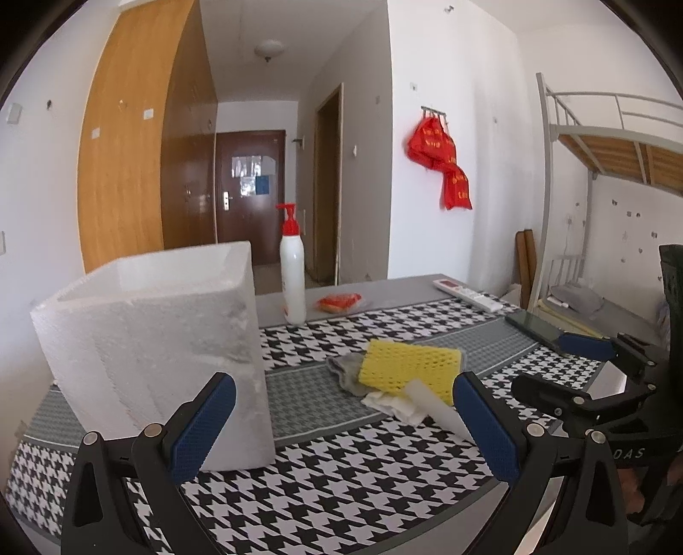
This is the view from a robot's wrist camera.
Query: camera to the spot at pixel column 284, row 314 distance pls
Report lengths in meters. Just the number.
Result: 0.48
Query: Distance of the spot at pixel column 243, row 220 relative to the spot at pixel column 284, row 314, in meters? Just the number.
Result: 3.51
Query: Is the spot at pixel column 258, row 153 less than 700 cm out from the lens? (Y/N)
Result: Y
